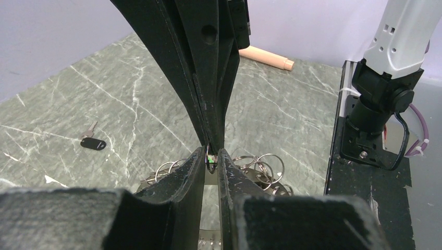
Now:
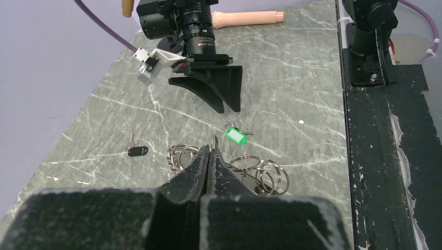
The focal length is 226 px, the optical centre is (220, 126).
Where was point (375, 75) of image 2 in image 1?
[365, 153]
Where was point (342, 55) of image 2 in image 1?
[336, 122]
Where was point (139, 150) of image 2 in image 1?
[95, 143]
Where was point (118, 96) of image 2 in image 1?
[98, 79]
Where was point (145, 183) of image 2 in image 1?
[85, 183]
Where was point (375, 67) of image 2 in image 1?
[366, 145]
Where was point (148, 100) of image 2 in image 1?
[129, 94]
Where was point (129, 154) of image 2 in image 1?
[82, 144]
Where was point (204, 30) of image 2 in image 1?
moved
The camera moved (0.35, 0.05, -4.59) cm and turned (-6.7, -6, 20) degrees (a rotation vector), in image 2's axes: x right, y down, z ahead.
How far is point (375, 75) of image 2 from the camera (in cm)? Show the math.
In image 1: (365, 153)
Lens distortion: small
With the camera's turn undone = (365, 153) rotated by (6.7, 6, -20) degrees = (397, 68)
Disparity in x = 397 - 375 = 22 px
Pixels from centre = 397 - 220 = 177 px
Depth = (focal length * move right - pixels from centre * move ahead) / disparity = (226 * 0.35 - 177 * (-4.59)) / 22 = (79.1 - (-812.43)) / 22 = 891.53 / 22 = 40.5 cm
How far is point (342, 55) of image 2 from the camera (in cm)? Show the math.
In image 1: (336, 122)
Lens distortion: small
With the camera's turn undone = (336, 122) rotated by (6.7, 6, -20) degrees = (356, 48)
Disparity in x = 356 - 342 = 14 px
Pixels from centre = 356 - 220 = 136 px
Depth = (focal length * move right - pixels from centre * move ahead) / disparity = (226 * 0.35 - 136 * (-4.59)) / 14 = (79.1 - (-624.24)) / 14 = 703.34 / 14 = 50.2 cm
